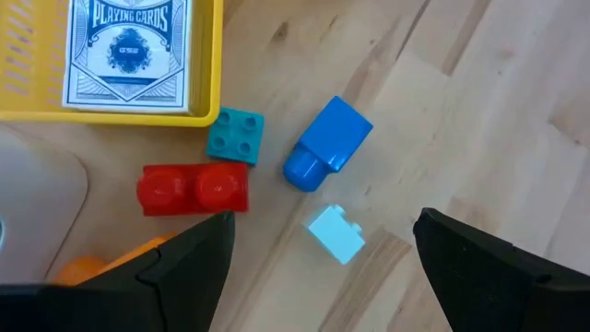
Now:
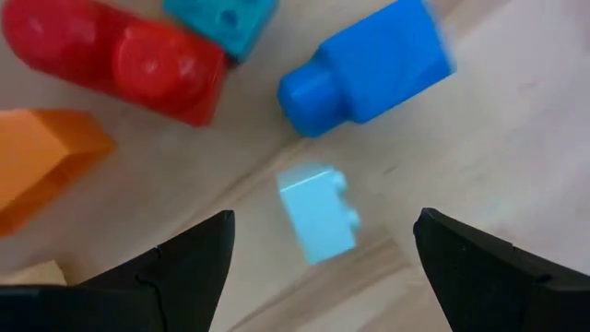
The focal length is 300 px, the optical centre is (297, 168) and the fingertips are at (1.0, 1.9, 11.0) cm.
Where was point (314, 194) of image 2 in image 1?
[328, 222]
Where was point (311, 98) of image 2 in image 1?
[304, 169]
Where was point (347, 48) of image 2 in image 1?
[313, 136]
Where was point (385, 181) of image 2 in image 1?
[368, 199]
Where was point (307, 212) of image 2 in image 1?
[329, 232]
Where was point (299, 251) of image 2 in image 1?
[334, 260]
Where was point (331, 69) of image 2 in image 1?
[309, 150]
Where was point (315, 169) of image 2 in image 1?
[322, 208]
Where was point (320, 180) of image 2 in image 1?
[328, 212]
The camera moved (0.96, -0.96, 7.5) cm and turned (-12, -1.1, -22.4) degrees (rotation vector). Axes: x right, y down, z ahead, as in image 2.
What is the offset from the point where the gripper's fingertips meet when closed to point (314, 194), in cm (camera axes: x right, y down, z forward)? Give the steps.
Match in image 1: (328, 222)
Lens distortion: small
With the camera's turn undone = (328, 222) rotated by (12, 1.1, 22.4) degrees = (323, 169)
Shift in y = 169 - 194 = -25 px
Pixels from centre = 169 - 168 = 1 px
Depth = (focal length * move down - pixels from centre * move ahead) / shift = (300 * (-0.96) - 1 * 7.5) / (-25) = (-288 - 7.5) / (-25) = -295.5 / (-25) = 11.8 cm
Right of the camera = (x - centre x) * depth / focal length = (314 - 297) * 11.8 / 300 = 0.7 cm
Down from the camera = (y - centre y) * depth / focal length = (194 - 168) * 11.8 / 300 = 1.0 cm
Offset = (right, down, depth) - fingertips = (0.7, 1.0, 11.8) - (1.0, 1.9, 11.0) = (-0.3, -0.9, 0.8) cm
Between the fingers? maybe
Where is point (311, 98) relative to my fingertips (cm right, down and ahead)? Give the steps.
Match in image 1: (304, 169)
Lens distortion: small
With the camera's turn undone = (304, 169) rotated by (12, 1.1, 22.4) degrees = (321, 111)
Shift in y = 111 - 98 = 13 px
Pixels from centre = 111 - 168 = -57 px
Depth = (focal length * move down - pixels from centre * move ahead) / shift = (300 * (-0.96) - (-57) * 7.5) / 13 = (-288 - (-427.5)) / 13 = 139.5 / 13 = 10.7 cm
Right of the camera = (x - centre x) * depth / focal length = (311 - 297) * 10.7 / 300 = 0.5 cm
Down from the camera = (y - centre y) * depth / focal length = (98 - 168) * 10.7 / 300 = -2.5 cm
Offset = (right, down, depth) - fingertips = (0.5, -2.5, 10.7) - (1.0, 1.9, 11.0) = (-0.5, -4.4, -0.3) cm
Between the fingers? no
